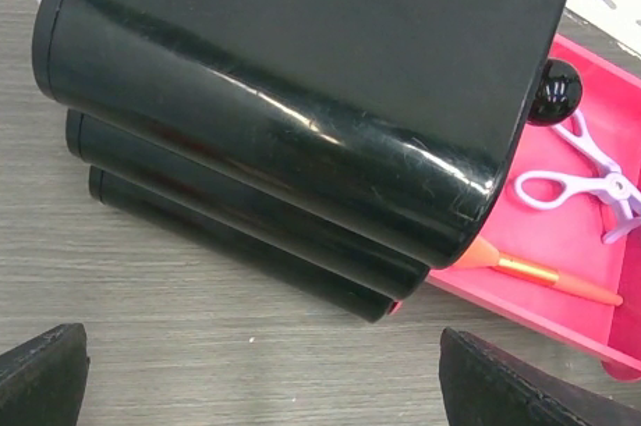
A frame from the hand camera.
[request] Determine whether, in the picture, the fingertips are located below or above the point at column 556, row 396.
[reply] Above.
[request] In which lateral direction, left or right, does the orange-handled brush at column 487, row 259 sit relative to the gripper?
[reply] Right.
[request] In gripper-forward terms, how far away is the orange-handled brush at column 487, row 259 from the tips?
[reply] 13.3 centimeters.
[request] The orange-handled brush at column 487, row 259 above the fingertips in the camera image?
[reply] Yes.
